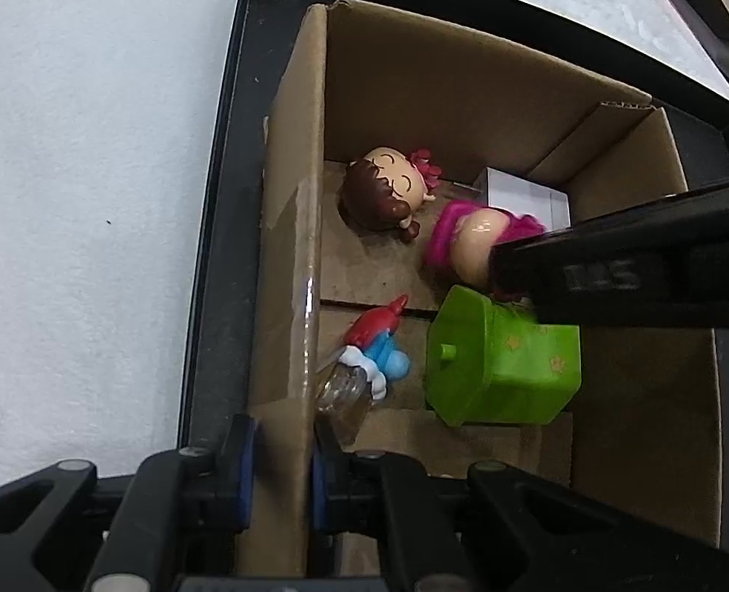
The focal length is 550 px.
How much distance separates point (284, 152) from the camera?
0.563ft

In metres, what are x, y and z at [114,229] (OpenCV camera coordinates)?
(-0.106, -0.029, 0.218)

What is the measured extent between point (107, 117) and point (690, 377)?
0.281 metres

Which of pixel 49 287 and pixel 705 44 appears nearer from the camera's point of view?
pixel 49 287

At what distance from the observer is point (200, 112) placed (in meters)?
0.252

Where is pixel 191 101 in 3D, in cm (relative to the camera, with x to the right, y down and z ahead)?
(-8.4, -9.7, 25.3)

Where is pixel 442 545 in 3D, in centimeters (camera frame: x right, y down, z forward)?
(1.2, 3.5, 7.2)

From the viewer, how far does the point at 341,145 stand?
242 millimetres

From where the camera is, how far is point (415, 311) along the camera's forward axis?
0.797 ft

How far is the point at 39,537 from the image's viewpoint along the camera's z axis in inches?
2.44

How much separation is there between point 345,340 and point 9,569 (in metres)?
0.162

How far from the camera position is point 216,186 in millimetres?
226

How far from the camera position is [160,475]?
0.291ft

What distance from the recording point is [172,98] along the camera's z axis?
0.250m

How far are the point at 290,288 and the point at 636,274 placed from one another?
3.49 inches

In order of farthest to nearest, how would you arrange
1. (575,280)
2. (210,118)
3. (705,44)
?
(705,44) → (210,118) → (575,280)

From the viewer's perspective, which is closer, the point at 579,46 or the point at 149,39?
the point at 149,39

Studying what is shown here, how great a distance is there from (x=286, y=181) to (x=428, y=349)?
0.104m

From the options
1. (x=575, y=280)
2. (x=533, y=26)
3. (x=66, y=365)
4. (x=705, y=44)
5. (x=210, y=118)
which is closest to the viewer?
(x=575, y=280)

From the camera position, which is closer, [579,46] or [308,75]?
[308,75]

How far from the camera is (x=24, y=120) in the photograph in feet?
0.728

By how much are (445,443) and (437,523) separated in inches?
5.95
